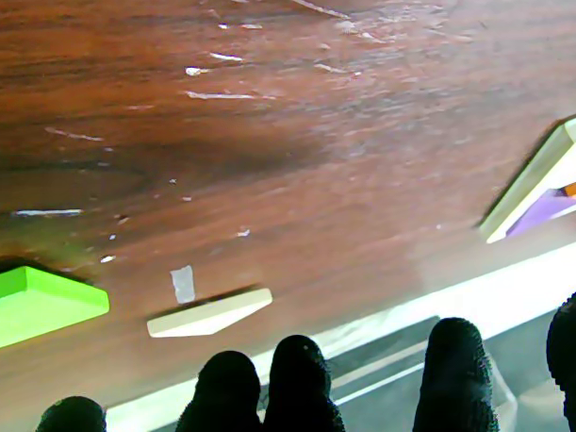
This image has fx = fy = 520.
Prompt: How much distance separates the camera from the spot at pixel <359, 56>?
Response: 0.13 m

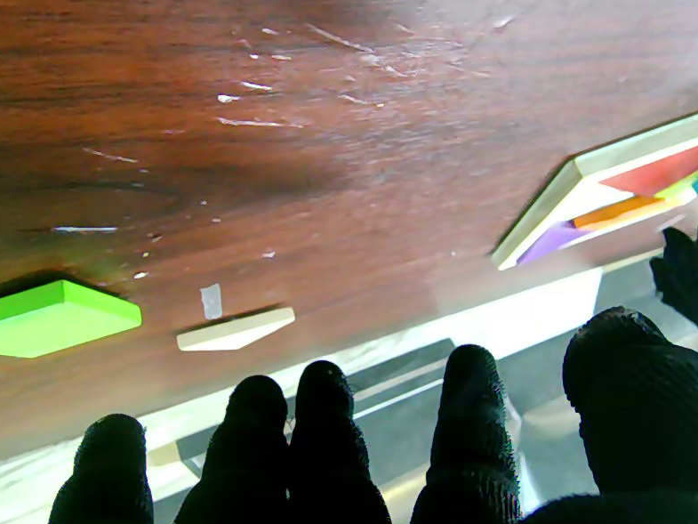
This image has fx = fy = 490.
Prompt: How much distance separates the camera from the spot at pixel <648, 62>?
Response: 0.17 m

